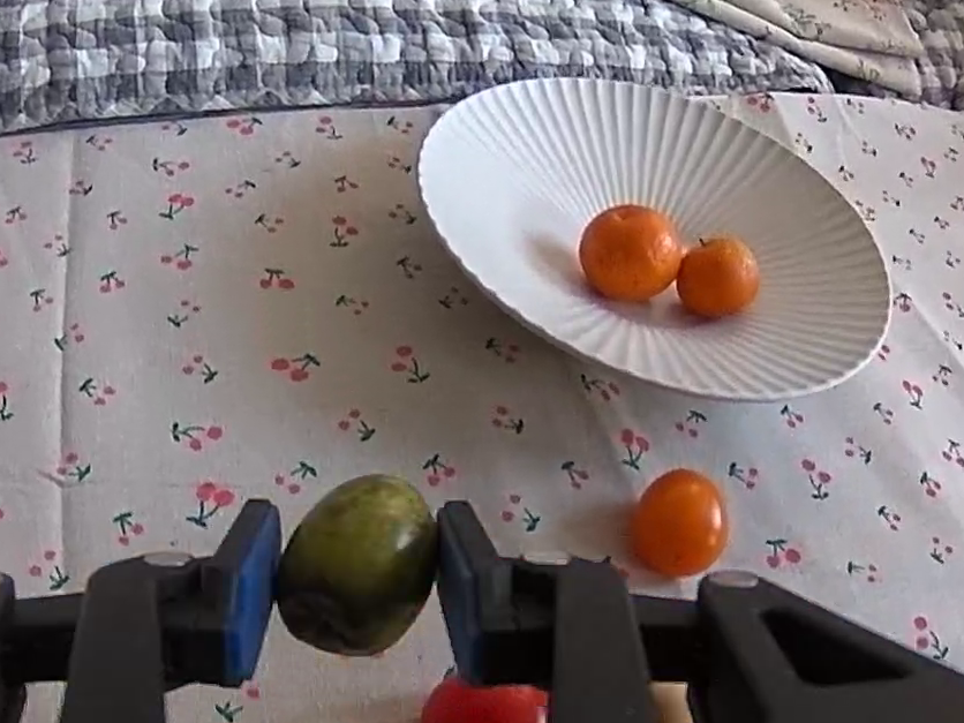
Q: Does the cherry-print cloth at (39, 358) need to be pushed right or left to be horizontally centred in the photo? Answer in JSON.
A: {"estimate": "right"}
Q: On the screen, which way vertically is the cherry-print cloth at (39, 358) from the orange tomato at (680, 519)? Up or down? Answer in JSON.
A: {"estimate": "up"}
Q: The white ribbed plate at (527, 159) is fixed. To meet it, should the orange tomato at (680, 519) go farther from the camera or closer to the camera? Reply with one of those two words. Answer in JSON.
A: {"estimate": "farther"}
